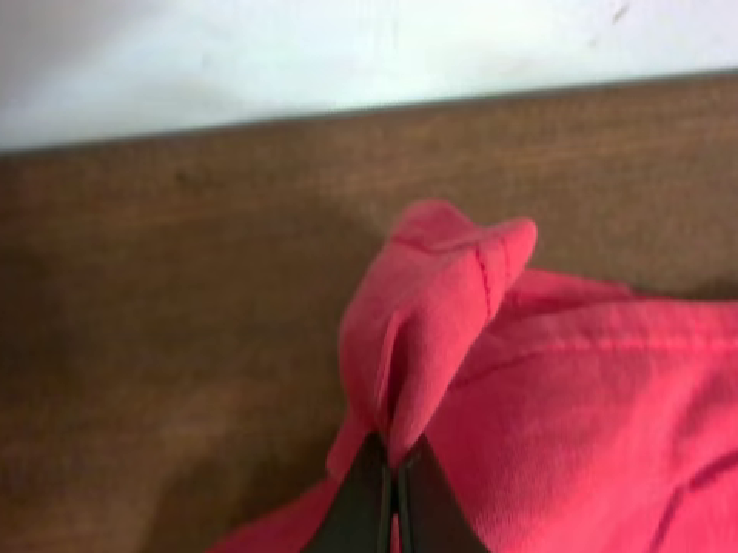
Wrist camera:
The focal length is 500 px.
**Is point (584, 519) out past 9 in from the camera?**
No

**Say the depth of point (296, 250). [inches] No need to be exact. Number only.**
6

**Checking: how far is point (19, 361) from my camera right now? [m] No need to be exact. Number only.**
0.16

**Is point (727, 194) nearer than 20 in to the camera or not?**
Yes

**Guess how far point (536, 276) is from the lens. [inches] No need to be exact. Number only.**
6

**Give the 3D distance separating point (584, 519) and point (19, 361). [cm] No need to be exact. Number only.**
17

